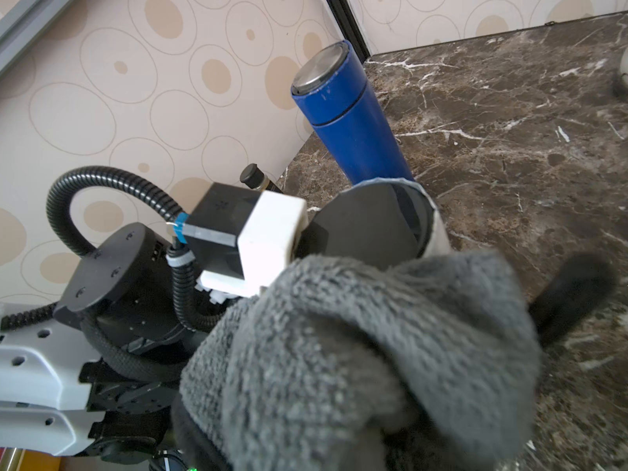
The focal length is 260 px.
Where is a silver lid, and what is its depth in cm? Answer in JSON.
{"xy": [322, 64], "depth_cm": 21.5}
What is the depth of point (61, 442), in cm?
24.9
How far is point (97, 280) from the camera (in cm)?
15.6
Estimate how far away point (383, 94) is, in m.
0.553
